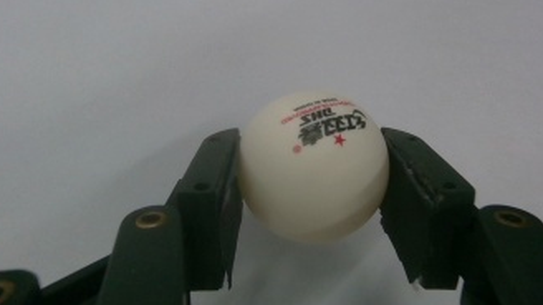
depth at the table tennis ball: 65 millimetres
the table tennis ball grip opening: 31 millimetres
